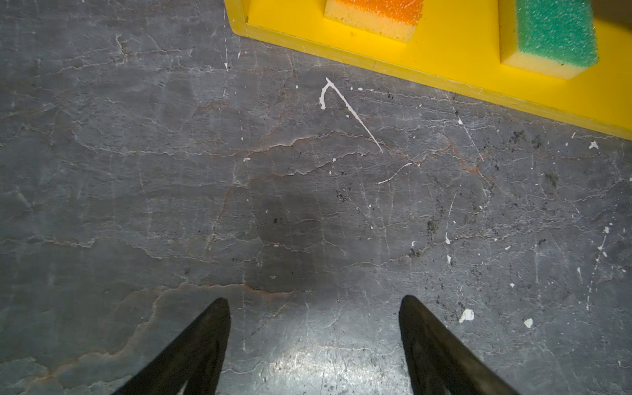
Tell me how far into the scene the spot at pixel (x=140, y=254) sits, measured from the camera.
Approx. 5.4 inches.

Any idea how far the spot at pixel (x=107, y=331) is from the spot at pixel (x=479, y=313)?
Approx. 9.6 inches.

I'd like the distance from the camera to the spot at pixel (x=525, y=225).
Approx. 7.1 inches.

